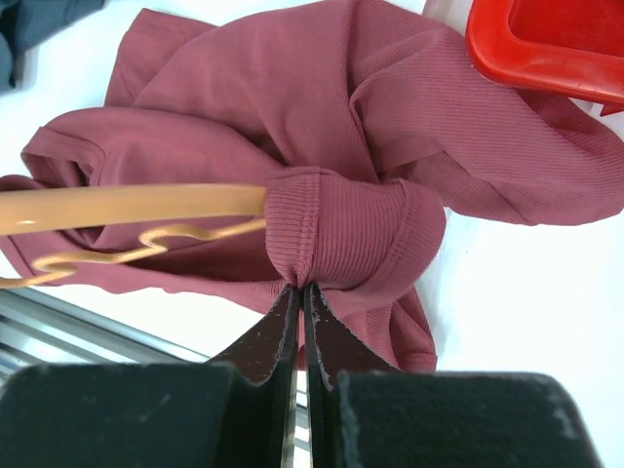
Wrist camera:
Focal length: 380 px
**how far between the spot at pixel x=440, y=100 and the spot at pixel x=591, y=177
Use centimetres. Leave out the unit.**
8.1

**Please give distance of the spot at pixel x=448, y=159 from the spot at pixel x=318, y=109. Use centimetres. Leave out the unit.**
7.3

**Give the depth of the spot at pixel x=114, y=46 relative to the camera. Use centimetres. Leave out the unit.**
28.1

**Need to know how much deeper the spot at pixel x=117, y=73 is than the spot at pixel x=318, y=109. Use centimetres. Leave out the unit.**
6.5

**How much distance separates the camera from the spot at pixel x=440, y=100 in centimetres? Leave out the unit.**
17.3

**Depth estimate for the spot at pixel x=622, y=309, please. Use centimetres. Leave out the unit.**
20.9

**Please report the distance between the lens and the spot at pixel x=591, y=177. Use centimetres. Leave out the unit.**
17.8

